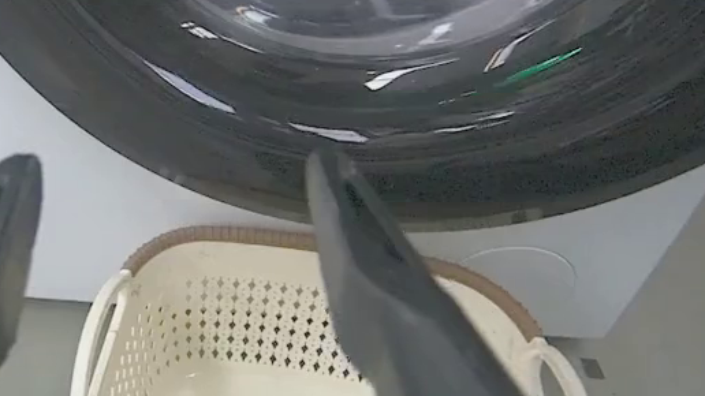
1. Work out which of the surface at x=463, y=209 and the surface at x=89, y=228 is closer to the camera.
the surface at x=463, y=209
2. i need the depth for the door at x=78, y=67
around 38.2 centimeters
3. How far is the surface at x=86, y=108 from me, looking through this camera?
around 40.0 centimeters
4. is the surface at x=351, y=126 behind the surface at x=636, y=363 depth-wise
True or false?
false
5. Compute the norm of the vector from the door at x=78, y=67 to the surface at x=463, y=209.
around 24.9 centimeters
6. What's the length of the vector from the surface at x=428, y=75 to the surface at x=636, y=363?
around 42.8 centimeters
7. Can you tell if the surface at x=439, y=33 is more than 93 centimeters away from the camera? True or false?
false
8. Say how far the surface at x=351, y=126 is from the surface at x=86, y=108.
around 16.8 centimeters
